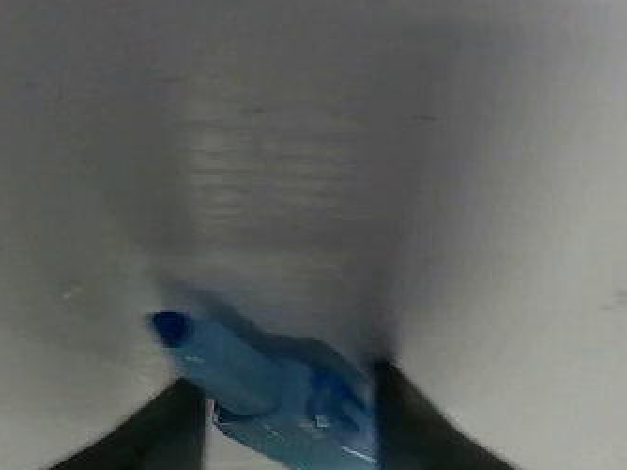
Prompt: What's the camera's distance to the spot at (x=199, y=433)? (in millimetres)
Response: 134

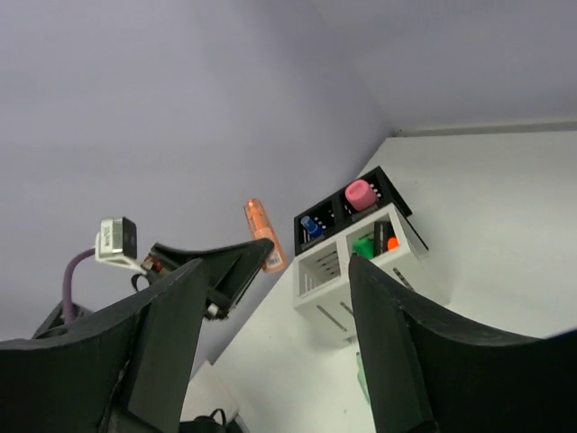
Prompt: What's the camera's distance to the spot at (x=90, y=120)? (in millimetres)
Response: 596

